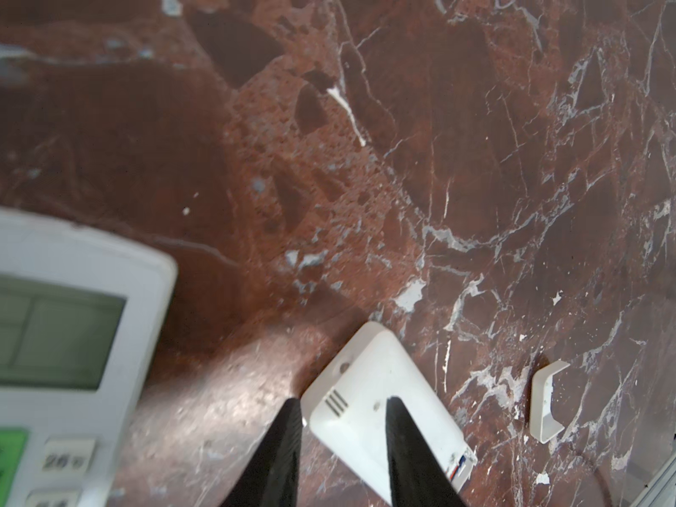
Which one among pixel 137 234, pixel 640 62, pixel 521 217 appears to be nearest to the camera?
pixel 137 234

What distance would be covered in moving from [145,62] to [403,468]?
0.133m

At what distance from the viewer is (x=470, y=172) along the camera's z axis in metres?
0.165

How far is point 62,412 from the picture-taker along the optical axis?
0.080 metres

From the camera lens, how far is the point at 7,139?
8.1 centimetres

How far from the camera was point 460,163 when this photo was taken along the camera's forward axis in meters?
0.161

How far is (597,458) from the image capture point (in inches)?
12.04

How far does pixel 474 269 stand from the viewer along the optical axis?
17.7 centimetres

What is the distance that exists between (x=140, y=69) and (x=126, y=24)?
12 millimetres

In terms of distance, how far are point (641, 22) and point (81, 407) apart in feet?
1.431

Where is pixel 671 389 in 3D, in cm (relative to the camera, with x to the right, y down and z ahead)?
(49.9, 19.0, 41.2)

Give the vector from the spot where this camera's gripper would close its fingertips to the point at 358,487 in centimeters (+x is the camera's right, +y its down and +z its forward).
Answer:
(1.0, 6.7, 5.9)

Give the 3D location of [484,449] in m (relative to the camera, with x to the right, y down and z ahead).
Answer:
(0.107, 0.133, 0.205)

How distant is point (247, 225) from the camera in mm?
112

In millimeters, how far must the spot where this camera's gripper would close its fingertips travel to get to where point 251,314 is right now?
51

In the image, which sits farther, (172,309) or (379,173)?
(379,173)

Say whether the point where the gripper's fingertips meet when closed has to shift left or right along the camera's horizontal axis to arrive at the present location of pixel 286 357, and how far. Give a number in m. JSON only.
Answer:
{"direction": "left", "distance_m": 0.024}

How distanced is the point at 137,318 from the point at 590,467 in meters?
0.440

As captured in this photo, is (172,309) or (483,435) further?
(483,435)

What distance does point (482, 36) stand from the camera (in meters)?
0.157

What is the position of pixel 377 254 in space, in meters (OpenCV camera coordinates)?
(0.020, 0.000, 0.142)

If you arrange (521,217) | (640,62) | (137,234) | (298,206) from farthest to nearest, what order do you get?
(640,62) → (521,217) → (298,206) → (137,234)

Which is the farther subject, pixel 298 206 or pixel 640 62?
pixel 640 62

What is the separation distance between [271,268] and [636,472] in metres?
0.572

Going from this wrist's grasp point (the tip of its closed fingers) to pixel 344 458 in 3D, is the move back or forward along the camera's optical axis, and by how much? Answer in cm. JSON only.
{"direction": "forward", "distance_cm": 3.2}

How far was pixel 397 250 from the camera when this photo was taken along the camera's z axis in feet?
0.483

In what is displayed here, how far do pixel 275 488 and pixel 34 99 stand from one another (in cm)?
11.6
